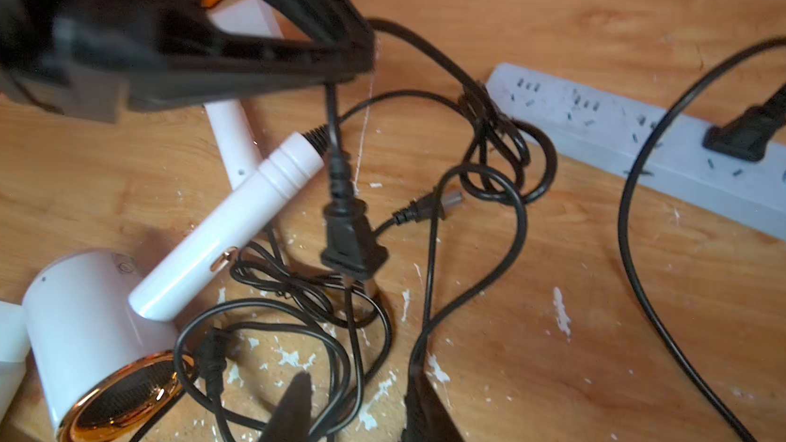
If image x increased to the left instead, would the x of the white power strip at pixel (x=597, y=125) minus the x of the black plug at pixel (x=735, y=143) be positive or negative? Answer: positive
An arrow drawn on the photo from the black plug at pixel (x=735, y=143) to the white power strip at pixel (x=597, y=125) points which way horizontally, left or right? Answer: left
